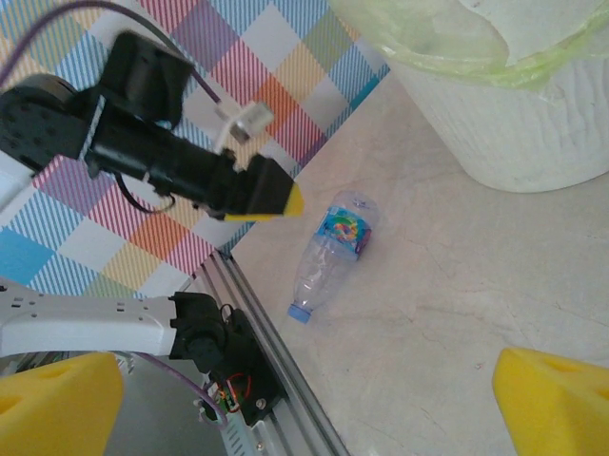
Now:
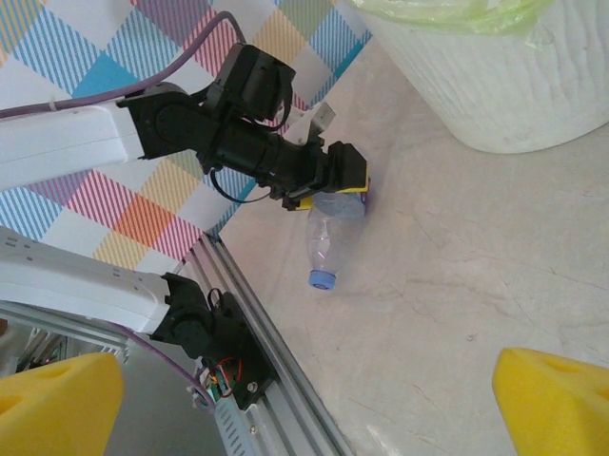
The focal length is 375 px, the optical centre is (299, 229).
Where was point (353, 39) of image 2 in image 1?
[370, 73]
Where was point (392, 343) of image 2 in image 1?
[401, 367]
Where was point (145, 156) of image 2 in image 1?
moved
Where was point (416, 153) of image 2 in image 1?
[429, 186]
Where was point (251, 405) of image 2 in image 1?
[259, 421]
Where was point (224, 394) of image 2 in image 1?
[231, 409]
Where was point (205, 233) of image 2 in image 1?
[216, 249]
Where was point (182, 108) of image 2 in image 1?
moved
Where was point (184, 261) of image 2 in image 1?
[194, 276]
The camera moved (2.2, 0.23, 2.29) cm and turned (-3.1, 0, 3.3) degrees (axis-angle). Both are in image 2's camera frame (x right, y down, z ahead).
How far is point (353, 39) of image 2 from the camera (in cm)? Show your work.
Match in image 1: (370, 73)
Lens distortion: small
Without the rotation = (370, 73) rotated by (3.1, 0, -3.3) degrees = (362, 45)
Parallax in x = 362 - 353 = 9 px, too small to triangulate
Depth by eye: about 78.3 cm
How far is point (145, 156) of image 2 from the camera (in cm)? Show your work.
Match in image 1: it moved, so can't triangulate
Depth by eye: about 34.7 cm
